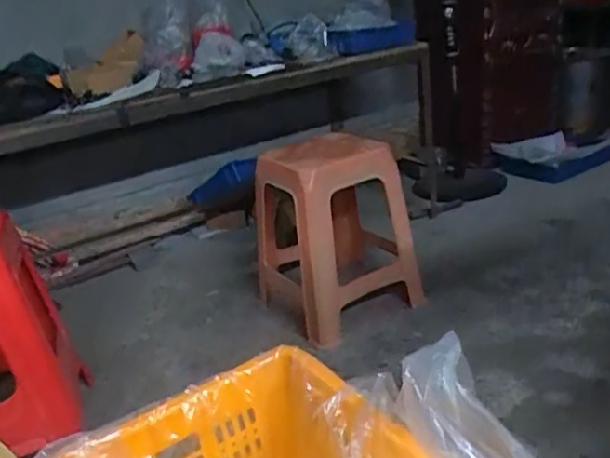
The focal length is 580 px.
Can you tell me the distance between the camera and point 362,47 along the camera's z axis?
2475mm

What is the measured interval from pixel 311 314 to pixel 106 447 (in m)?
1.017

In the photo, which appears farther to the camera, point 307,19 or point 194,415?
point 307,19

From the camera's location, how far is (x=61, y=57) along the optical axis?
1980mm

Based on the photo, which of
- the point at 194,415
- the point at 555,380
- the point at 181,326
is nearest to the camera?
the point at 194,415

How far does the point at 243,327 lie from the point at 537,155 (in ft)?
4.931

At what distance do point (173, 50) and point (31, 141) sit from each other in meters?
0.679

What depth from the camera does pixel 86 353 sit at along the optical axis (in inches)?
65.99

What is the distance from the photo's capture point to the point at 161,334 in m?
1.652

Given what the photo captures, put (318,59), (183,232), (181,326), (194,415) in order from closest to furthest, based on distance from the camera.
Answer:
(194,415) → (181,326) → (318,59) → (183,232)

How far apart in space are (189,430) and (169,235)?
1745mm

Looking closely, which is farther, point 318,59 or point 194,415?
point 318,59

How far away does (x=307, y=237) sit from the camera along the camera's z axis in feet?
4.762

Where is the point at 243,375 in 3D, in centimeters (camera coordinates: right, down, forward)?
(-6.3, 14.9, 59.3)

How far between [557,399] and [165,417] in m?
0.972

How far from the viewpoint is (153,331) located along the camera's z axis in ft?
5.461

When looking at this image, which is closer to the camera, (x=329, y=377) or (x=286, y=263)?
(x=329, y=377)

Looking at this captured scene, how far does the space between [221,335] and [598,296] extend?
1090mm

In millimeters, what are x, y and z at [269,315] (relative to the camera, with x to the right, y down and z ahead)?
(-99, 238, 1614)

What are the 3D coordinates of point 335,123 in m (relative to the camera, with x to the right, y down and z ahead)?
(0.141, -0.494, 2.729)

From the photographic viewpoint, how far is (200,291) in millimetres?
1819

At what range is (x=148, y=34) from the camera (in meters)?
2.022

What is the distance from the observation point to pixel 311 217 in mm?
1405
